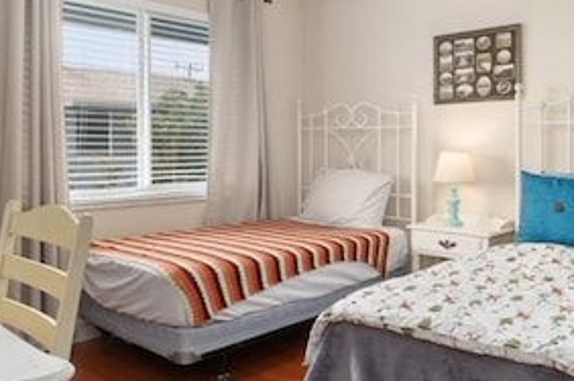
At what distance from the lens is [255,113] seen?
13.6 feet

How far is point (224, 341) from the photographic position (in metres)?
2.78

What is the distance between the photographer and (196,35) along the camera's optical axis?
397 cm

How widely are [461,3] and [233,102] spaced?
5.47 ft

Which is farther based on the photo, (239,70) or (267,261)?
(239,70)

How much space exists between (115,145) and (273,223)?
1244mm

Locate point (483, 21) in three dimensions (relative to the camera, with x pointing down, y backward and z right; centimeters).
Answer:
(-109, -370, 124)

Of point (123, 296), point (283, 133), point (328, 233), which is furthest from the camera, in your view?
point (283, 133)

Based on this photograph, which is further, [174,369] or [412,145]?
[412,145]

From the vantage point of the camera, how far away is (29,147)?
2.97 m

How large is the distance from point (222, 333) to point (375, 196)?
1.64 m

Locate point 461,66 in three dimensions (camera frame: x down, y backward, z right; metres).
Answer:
(-0.82, -3.80, 1.13)

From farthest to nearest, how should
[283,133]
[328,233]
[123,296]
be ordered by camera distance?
1. [283,133]
2. [328,233]
3. [123,296]

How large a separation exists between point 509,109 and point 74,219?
2947 mm

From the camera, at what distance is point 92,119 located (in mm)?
3431

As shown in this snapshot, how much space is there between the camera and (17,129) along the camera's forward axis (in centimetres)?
288

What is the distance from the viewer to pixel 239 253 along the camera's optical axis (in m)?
2.95

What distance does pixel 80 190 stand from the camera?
11.1ft

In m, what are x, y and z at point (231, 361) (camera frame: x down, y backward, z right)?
(0.93, -3.17, -0.32)

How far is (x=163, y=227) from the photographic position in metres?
3.80

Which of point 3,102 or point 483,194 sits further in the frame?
point 483,194

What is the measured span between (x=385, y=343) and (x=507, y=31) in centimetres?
242

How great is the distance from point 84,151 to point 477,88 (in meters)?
2.50
